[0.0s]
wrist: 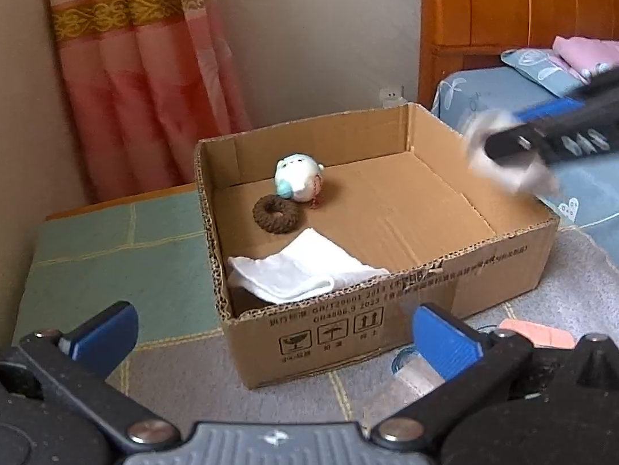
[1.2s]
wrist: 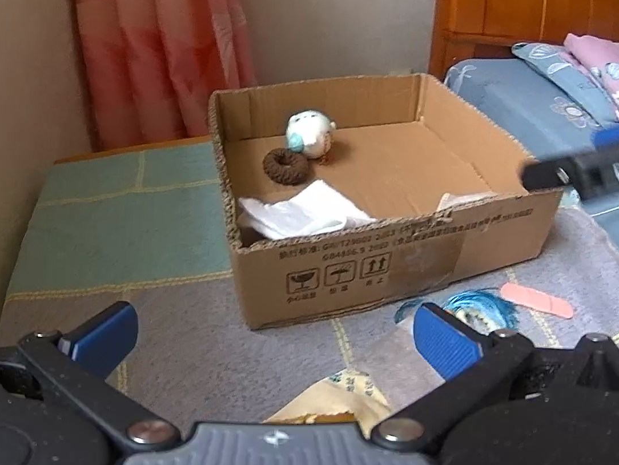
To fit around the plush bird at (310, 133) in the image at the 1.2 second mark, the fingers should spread 1.7 inches.
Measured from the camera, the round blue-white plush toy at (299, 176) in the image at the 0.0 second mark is 15.5 inches away.
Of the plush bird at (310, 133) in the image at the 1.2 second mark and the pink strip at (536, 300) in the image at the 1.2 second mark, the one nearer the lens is the pink strip.
